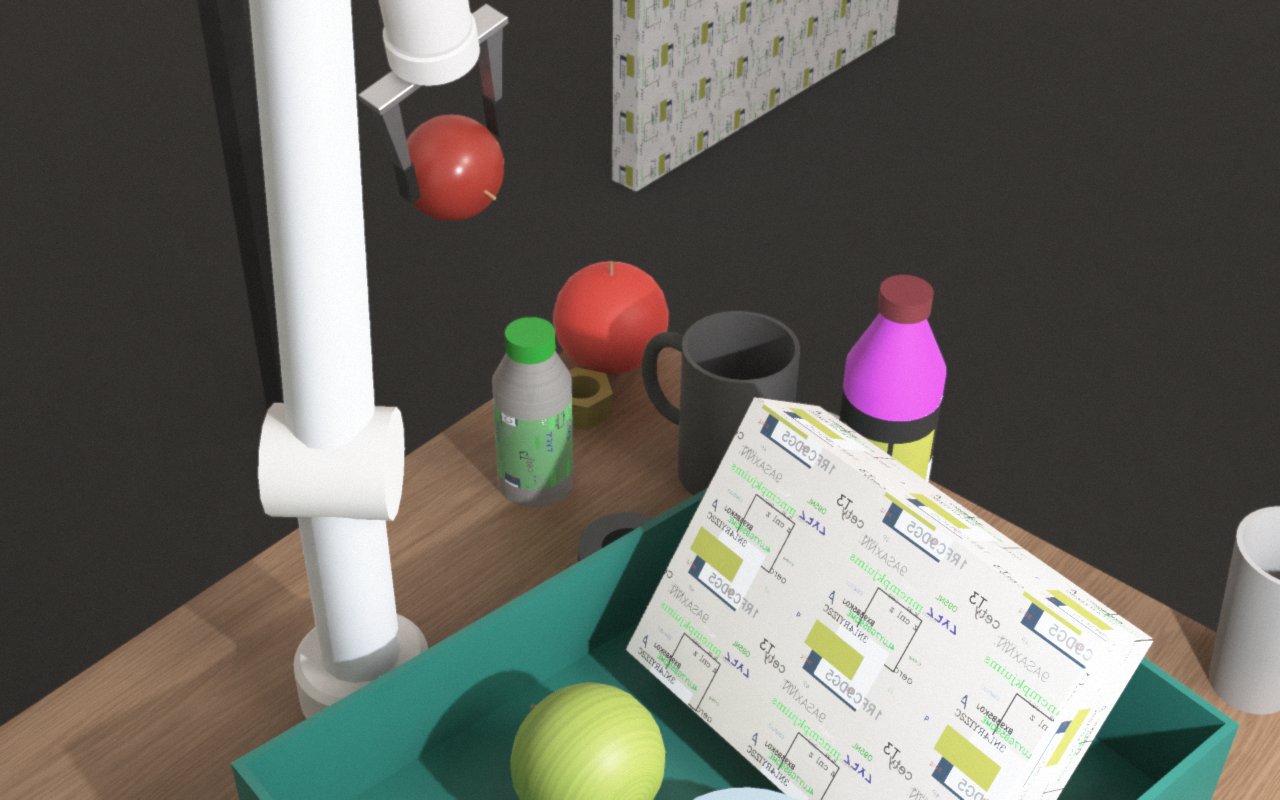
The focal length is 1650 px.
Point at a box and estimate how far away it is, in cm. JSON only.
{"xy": [876, 628], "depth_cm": 81.0}
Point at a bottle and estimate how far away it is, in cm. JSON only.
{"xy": [533, 416], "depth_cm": 100.2}
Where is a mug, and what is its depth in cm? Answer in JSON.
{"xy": [715, 396], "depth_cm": 99.8}
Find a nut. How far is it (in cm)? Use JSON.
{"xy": [590, 398], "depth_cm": 110.3}
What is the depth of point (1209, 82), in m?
3.17
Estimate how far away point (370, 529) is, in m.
0.83
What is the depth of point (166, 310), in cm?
256.0
